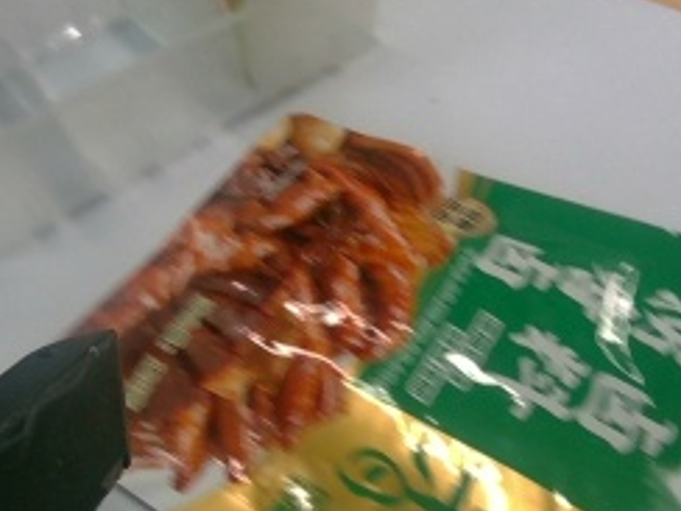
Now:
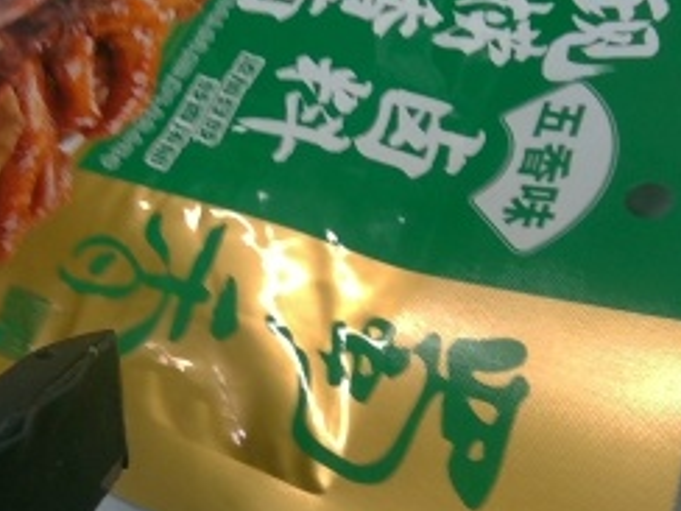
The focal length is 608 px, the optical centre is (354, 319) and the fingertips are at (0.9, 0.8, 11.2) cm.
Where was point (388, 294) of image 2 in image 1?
out of view
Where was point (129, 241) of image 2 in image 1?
[398, 460]
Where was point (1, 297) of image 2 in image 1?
[286, 480]
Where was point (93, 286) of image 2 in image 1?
[367, 491]
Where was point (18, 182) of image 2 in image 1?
[299, 384]
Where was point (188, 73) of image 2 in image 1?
[438, 319]
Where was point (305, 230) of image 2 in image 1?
[538, 481]
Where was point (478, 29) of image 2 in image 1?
[669, 332]
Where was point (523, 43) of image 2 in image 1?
out of view
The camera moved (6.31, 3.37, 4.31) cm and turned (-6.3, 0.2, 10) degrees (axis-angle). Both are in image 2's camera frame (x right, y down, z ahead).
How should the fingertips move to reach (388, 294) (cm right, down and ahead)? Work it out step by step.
Same point in image 1: out of view, so can't triangulate
Depth ≈ 11.3 cm
Right of the camera = (x − centre x) × depth / focal length = (388 − 354) × 11.3 / 608 = 0.6 cm
Down from the camera = (y − centre y) × depth / focal length = (294 − 319) × 11.3 / 608 = -0.5 cm
Offset = (right, down, depth) − fingertips = (0.6, -0.5, 11.3) − (0.9, 0.8, 11.2) = (-0.3, -1.3, 0.1) cm
Is that point where the fingertips would close? maybe
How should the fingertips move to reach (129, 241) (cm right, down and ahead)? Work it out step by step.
Same point in image 1: (398, 460)
Lens distortion: small
Corrected for the turn = (398, 460) rotated by (6.3, -0.2, -10) degrees = (413, 382)
Disparity in x = 413 − 129 = 284 px
Pixels from centre = 413 − 354 = 59 px
Depth = (focal length × move right − pixels from centre × move ahead) / disparity = (608 × 6.31 − 59 × 4.31) / 284 = (3836.48 − 254.29) / 284 = 3582.19 / 284 = 12.6 cm
Right of the camera = (x − centre x) × depth / focal length = (129 − 354) × 12.6 / 608 = -4.7 cm
Down from the camera = (y − centre y) × depth / focal length = (241 − 319) × 12.6 / 608 = -1.6 cm
Offset = (right, down, depth) − fingertips = (-4.7, -1.6, 12.6) − (0.9, 0.8, 11.2) = (-5.6, -2.4, 1.4) cm
Is that point where the fingertips would close? no
